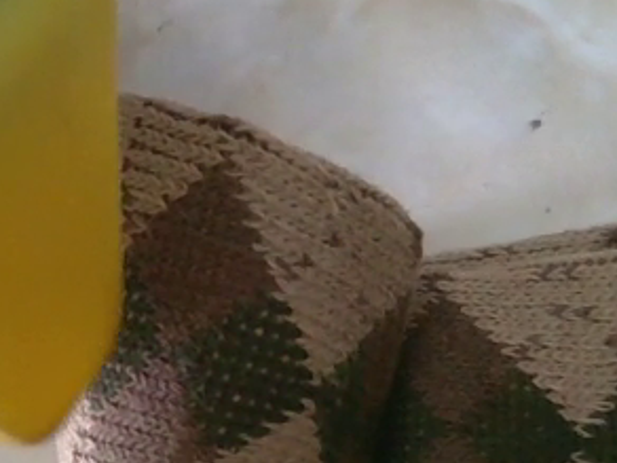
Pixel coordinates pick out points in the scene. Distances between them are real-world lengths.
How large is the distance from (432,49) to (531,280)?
54 mm

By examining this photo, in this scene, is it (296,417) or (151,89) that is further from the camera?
(151,89)

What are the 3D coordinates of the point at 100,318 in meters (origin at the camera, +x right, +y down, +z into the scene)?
(-0.017, 0.007, 0.067)

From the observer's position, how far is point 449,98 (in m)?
0.15

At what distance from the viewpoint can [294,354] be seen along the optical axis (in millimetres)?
83

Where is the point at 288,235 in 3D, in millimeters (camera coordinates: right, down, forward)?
(-2, 1, 87)

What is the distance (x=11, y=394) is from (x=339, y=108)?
0.10m

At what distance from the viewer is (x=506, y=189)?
0.442 feet

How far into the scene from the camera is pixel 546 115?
0.14 m

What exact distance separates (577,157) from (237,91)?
0.06m

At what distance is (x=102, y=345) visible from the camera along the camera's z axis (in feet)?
0.23

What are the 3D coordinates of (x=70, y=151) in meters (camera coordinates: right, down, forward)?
(-0.016, -0.006, 0.056)

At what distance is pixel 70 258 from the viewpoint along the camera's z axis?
0.06 m

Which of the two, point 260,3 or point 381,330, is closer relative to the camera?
point 381,330

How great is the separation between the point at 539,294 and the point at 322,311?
0.126 feet

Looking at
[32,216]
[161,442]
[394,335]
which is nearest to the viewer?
[32,216]

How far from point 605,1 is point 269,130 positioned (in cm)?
5.8

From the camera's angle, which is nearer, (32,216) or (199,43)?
(32,216)

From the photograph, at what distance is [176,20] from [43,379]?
0.13 m

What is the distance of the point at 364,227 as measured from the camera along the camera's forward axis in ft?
0.31

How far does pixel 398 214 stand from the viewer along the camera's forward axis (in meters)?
0.10

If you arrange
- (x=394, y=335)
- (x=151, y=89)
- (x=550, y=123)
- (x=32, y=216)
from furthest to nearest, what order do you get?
1. (x=151, y=89)
2. (x=550, y=123)
3. (x=394, y=335)
4. (x=32, y=216)

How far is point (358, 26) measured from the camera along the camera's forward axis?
6.37 inches
